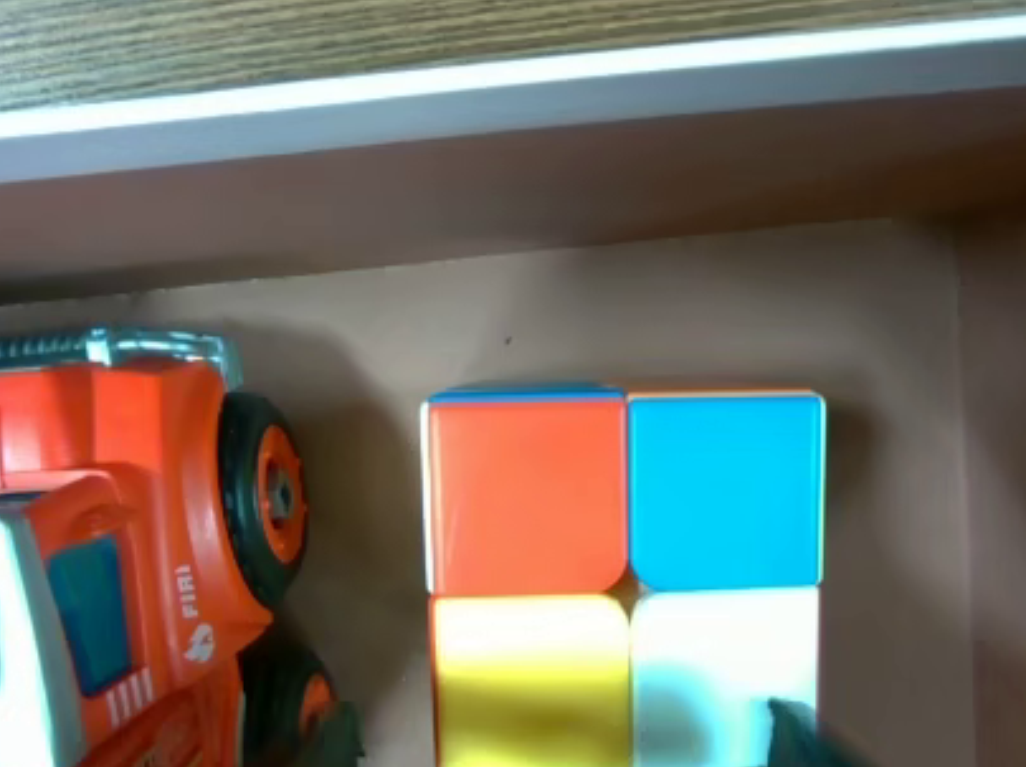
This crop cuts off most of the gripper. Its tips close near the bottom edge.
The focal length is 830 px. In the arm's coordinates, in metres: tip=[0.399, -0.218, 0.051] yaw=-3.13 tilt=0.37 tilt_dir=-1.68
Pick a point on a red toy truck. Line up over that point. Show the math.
Red toy truck: at (29, 550)
Where the gripper would land: (558, 711)
Error right in the picture ≈ -0.058 m
Error up in the picture ≈ 0.023 m
Picture right, in the arm's axes = (cos(yaw), sin(yaw)) = (cos(-3.13), sin(-3.13)) = (-1.000, -0.012)
Picture up, in the arm's axes = (-sin(yaw), cos(yaw)) = (0.012, -1.000)
Move = error right × picture right + error up × picture up = -0.058 × (-1.000, -0.012) + 0.023 × (0.012, -1.000) = (0.058, -0.022) m
New position = tip + move = (0.399, -0.218) + (0.058, -0.022) = (0.457, -0.240) m
Length of the move = √(0.058² + (-0.022)²) = 0.062 m
Lined up to begin with (within 0.02 m)? 0.062 ≥ 0.02, so no
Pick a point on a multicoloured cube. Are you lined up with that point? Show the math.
Multicoloured cube: at (627, 502)
Where the gripper would land: (558, 711)
Error right in the picture ≈ 0.008 m
Error up in the picture ≈ 0.027 m
Picture right, in the arm's axes = (cos(yaw), sin(yaw)) = (cos(-3.13), sin(-3.13)) = (-1.000, -0.012)
Picture up, in the arm's axes = (-sin(yaw), cos(yaw)) = (0.012, -1.000)
Move = error right × picture right + error up × picture up = 0.008 × (-1.000, -0.012) + 0.027 × (0.012, -1.000) = (-0.008, -0.027) m
New position = tip + move = (0.399, -0.218) + (-0.008, -0.027) = (0.391, -0.245) m
Length of the move = √((-0.008)² + (-0.027)²) = 0.028 m
Lined up (within 0.02 m)? 0.028 ≥ 0.02, so no
